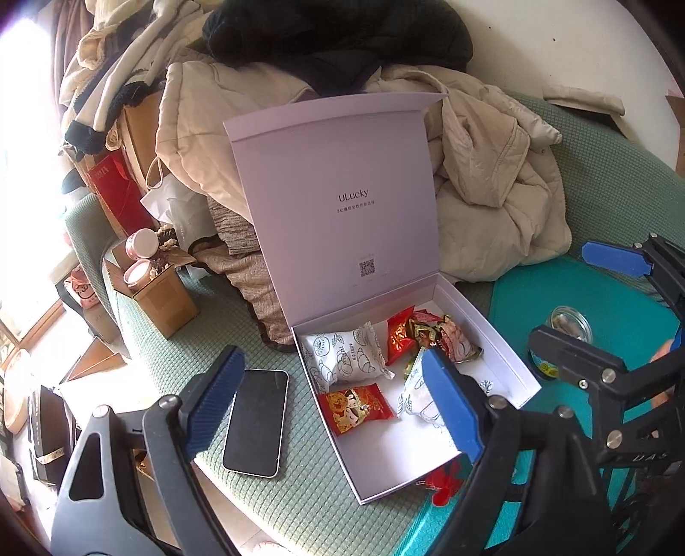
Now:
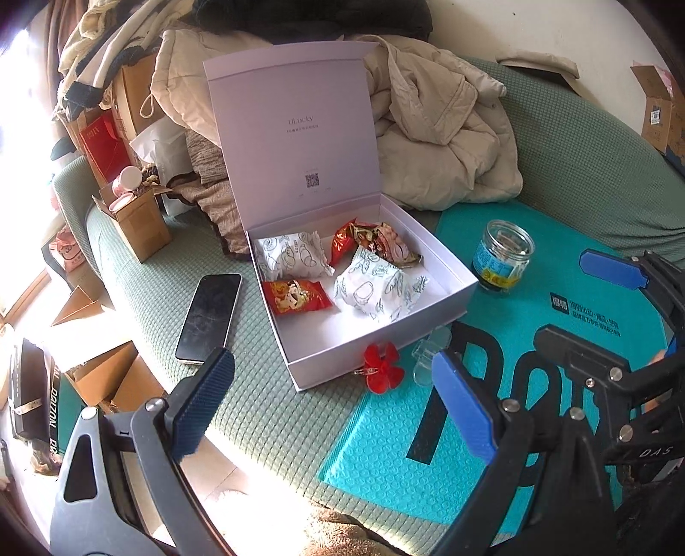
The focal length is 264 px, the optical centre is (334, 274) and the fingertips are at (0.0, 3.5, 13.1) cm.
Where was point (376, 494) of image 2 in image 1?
out of view
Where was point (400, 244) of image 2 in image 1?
[462, 341]
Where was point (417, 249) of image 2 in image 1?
[477, 342]
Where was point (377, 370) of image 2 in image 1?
[442, 488]
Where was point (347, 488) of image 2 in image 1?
out of view
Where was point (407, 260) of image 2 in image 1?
[468, 355]
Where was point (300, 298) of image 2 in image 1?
[361, 414]
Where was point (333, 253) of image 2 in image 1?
[390, 351]
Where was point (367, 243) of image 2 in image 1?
[429, 342]
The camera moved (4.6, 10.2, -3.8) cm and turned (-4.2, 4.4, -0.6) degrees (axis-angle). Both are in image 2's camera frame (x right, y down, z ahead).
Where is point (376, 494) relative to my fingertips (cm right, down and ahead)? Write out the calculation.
In image 1: out of view, so can't triangulate
Depth by eye ≈ 16.7 cm
Right of the camera ≈ 3.7 cm
Down from the camera ≈ 19.1 cm
From the fingertips = (right, down, depth) − fingertips = (3.7, 19.1, 16.7) − (0.0, 3.5, 13.1) = (3.7, 15.6, 3.6) cm
If I closed now, would that point be between the fingertips? no
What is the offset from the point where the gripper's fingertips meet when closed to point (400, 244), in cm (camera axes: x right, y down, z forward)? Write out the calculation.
In image 1: (462, 341)
Lens distortion: too large to triangulate
Depth by eye ≈ 34.2 cm
Right of the camera ≈ 8.7 cm
Down from the camera ≈ -4.0 cm
From the fingertips = (right, down, depth) − fingertips = (8.7, -4.0, 34.2) − (0.0, 3.5, 13.1) = (8.7, -7.5, 21.1) cm
If I closed now, would that point be between the fingertips? no
